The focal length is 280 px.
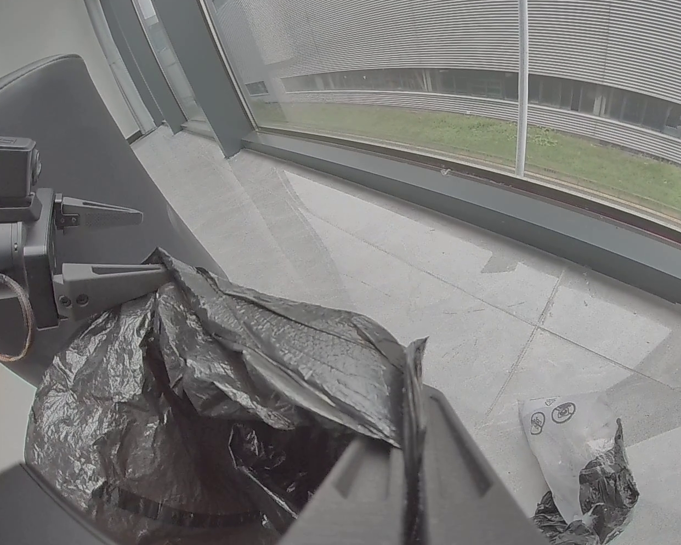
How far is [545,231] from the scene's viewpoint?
326 mm

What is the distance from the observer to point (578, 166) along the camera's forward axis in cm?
30.0

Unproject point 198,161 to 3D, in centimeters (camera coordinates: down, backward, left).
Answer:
(-46.8, -118.6, 64.6)

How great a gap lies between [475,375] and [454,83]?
16.91 inches

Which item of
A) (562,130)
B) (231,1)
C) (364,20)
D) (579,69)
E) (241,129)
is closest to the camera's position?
(579,69)

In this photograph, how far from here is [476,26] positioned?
0.280 m

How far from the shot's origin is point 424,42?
1.171ft

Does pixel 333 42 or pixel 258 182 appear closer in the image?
pixel 333 42

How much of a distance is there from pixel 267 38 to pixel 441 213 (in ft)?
2.191

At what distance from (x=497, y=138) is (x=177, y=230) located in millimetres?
491

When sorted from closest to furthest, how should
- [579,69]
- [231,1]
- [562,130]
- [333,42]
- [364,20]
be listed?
1. [579,69]
2. [562,130]
3. [364,20]
4. [333,42]
5. [231,1]

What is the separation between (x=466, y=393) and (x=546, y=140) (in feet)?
1.195

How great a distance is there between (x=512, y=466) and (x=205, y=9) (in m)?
1.334

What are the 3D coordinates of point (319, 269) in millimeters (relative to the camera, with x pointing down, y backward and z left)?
(-5, -490, 35)

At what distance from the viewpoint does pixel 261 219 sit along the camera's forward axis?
0.662 metres

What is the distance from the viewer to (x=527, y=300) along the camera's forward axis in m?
0.320

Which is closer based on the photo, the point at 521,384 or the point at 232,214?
the point at 521,384

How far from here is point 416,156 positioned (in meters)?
0.519

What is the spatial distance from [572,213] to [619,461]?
0.324 metres

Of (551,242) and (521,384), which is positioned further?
(551,242)

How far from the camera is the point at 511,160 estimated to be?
385 millimetres

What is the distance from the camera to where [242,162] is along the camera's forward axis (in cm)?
96.3

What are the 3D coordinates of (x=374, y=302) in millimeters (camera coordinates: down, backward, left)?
(43, -410, -47)
